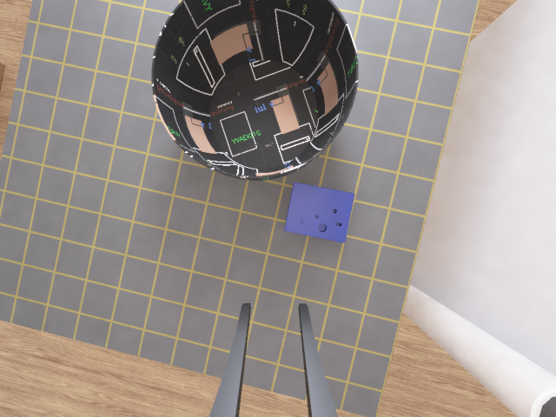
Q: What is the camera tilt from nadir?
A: About 2°.
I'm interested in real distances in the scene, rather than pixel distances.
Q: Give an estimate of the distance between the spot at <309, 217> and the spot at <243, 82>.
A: About 23.9 cm.
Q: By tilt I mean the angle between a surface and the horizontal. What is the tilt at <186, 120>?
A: About 75°.
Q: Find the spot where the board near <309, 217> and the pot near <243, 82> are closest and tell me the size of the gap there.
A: About 2.0 cm.
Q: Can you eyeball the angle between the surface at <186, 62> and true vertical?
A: About 11°.
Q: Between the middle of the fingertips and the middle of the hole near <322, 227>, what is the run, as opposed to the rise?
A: About 6.7 cm.
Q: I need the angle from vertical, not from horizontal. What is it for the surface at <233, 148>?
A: About 90°.
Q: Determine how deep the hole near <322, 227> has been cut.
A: About 0.9 cm.
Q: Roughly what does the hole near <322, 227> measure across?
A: About 1.3 cm.
